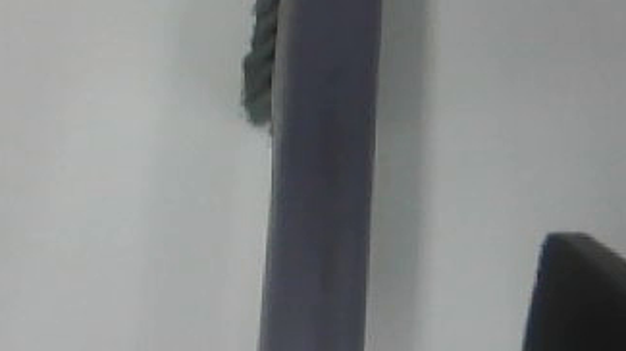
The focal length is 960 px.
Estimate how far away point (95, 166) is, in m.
0.38
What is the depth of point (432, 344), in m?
0.37
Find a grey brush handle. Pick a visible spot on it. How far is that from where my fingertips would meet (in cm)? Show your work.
Where the fingertips would meet: pixel (242, 306), depth ≈ 12.0 cm
Grey brush handle: pixel (311, 348), depth ≈ 24.7 cm
Ahead = object depth - fingertip depth = 24.7 - 12.0 = 12.7 cm
Right of the fingertips ≈ 1.8 cm
Down from the fingertips ≈ 4.4 cm
Total distance = √(ahead² + right² + down²) = √(12.7² + 1.8² + 4.4²) = 13.6 cm
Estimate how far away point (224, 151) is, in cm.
37.6
